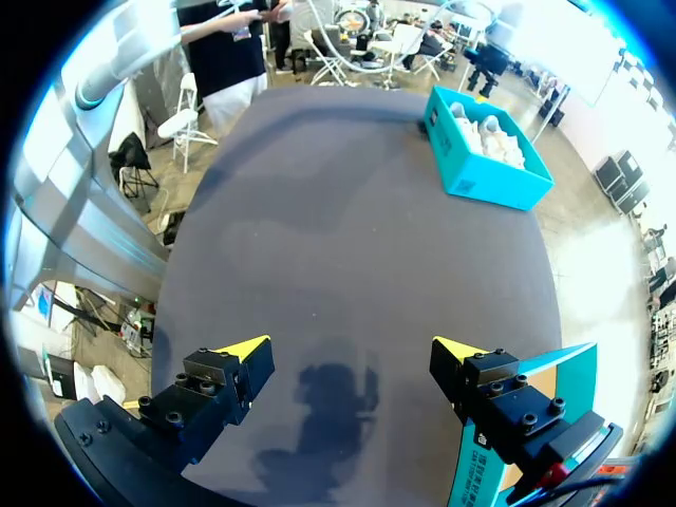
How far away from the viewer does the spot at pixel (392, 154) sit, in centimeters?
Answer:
53.9 centimeters.
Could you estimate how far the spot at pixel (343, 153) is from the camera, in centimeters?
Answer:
52.8 centimeters.
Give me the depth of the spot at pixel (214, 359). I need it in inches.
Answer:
2.7 inches.
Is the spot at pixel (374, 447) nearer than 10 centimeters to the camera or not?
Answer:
No.
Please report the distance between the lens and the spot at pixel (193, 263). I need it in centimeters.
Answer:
38.6 centimeters.
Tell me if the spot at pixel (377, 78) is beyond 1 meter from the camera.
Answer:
Yes.
